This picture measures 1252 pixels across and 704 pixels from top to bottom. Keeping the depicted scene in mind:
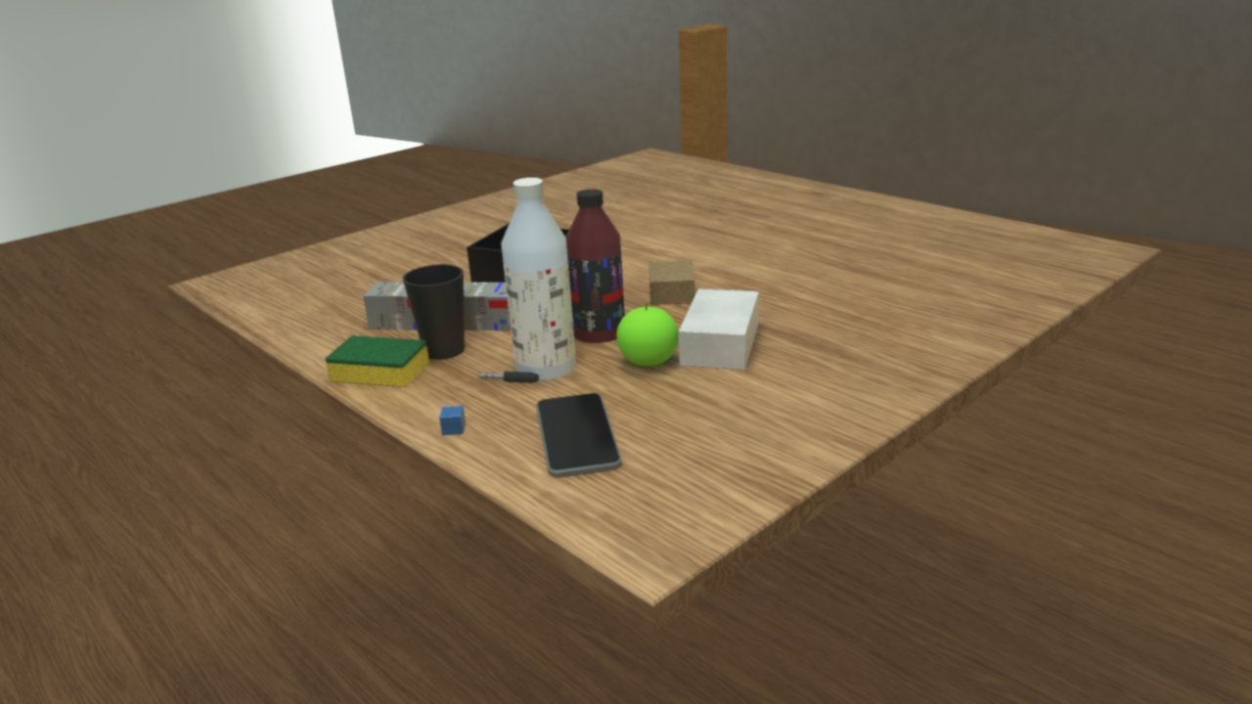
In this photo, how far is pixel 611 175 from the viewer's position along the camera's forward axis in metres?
1.795

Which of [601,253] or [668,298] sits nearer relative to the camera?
[601,253]

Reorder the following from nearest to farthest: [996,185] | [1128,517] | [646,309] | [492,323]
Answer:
[646,309] < [492,323] < [1128,517] < [996,185]

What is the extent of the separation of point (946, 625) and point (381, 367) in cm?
139.0

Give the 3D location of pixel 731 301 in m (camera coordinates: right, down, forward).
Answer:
(0.123, -0.059, 1.108)

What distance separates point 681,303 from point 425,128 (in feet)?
16.880

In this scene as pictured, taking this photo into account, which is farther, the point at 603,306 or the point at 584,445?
the point at 603,306

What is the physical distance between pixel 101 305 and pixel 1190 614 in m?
3.811

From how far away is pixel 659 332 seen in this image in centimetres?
102.9

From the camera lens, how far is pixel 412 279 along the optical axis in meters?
1.103

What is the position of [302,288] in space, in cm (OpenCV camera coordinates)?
(-45.6, -8.9, 133.8)

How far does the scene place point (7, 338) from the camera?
11.589 feet

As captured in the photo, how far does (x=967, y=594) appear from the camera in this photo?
2.011 m

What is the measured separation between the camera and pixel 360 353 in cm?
106.2

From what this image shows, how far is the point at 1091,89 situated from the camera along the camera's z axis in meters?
3.797

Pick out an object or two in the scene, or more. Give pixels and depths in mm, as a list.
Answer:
- box (671,283): 1207 mm
- sponge (378,361): 1041 mm

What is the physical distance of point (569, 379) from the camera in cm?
104.4

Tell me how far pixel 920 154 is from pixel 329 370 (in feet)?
12.281
